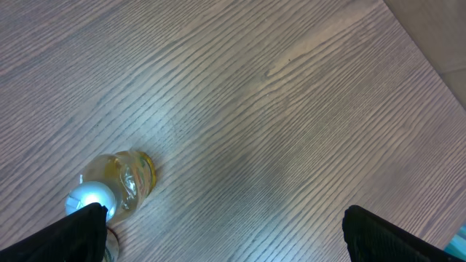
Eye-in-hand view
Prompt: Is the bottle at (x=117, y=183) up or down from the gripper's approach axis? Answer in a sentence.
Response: To aim directly at the bottle at (x=117, y=183), the end effector must shift, in its own frame, down.

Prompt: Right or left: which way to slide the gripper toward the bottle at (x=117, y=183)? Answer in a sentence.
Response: With the gripper as reference, the bottle at (x=117, y=183) sits to the left.

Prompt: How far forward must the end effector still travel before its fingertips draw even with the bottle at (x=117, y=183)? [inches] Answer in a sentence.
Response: Counting only the direction the gripper points, the bottle at (x=117, y=183) is ahead of the jaw tips by 3.0 inches.

